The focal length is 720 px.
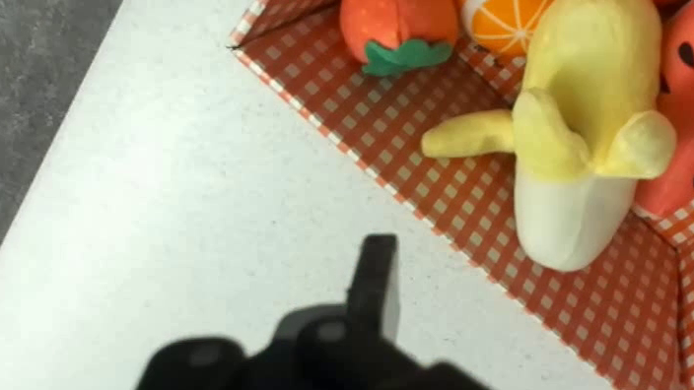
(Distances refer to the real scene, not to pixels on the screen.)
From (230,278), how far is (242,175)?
0.08 meters

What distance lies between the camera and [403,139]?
314 mm

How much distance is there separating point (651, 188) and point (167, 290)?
349 mm

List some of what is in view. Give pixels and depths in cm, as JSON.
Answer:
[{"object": "box", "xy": [609, 313], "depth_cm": 31.9}]

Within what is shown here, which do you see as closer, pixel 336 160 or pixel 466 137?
pixel 466 137

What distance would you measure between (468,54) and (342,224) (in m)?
0.14

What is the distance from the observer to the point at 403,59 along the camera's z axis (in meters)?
0.30

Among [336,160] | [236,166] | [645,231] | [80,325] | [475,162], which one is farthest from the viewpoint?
[80,325]

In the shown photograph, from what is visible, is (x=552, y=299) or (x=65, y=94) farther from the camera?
(x=65, y=94)

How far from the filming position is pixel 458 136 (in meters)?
0.31

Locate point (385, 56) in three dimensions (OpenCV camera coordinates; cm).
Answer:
(1.6, -5.8, 29.9)

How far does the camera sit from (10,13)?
158.9 centimetres

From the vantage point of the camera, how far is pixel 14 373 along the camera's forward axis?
64.7 cm

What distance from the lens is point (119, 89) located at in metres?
0.46

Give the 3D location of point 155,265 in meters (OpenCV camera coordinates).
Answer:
(-0.129, 0.048, 0.523)

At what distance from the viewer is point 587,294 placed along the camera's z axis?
31.8 centimetres

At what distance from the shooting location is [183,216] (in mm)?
490

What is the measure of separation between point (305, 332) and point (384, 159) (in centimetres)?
19.2
